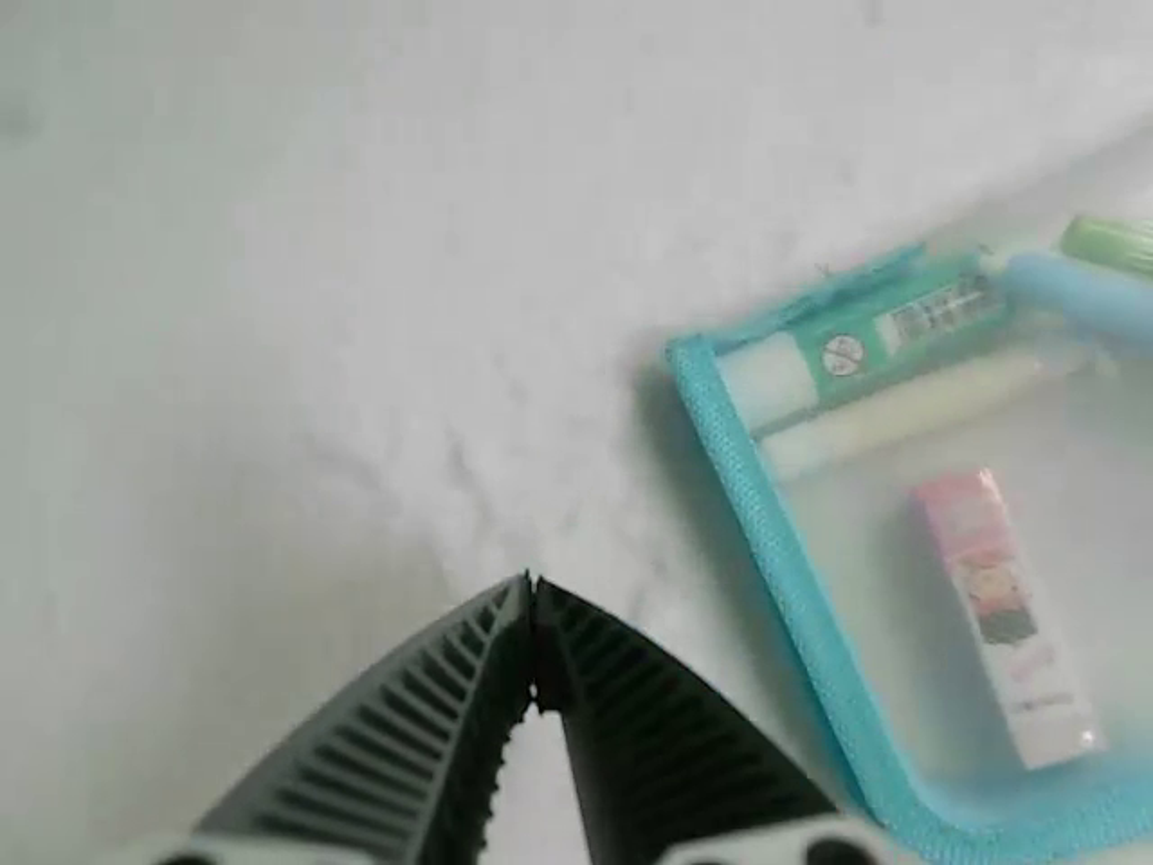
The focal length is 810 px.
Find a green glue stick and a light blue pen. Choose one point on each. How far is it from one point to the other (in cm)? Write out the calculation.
Green glue stick: at (867, 343), depth: about 18.9 cm
Light blue pen: at (1110, 301), depth: about 17.4 cm
Gap in the image plane: about 4.7 cm
Depth gap = 18.9 - 17.4 = 1.5 cm
Straight-line distance = sqrt(gap in the image plane^2 + depth gap^2) = sqrt(4.7^2 + 1.5^2) = 4.9 cm
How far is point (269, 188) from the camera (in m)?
0.26
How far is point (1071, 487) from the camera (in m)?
0.17
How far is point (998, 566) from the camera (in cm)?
17.1
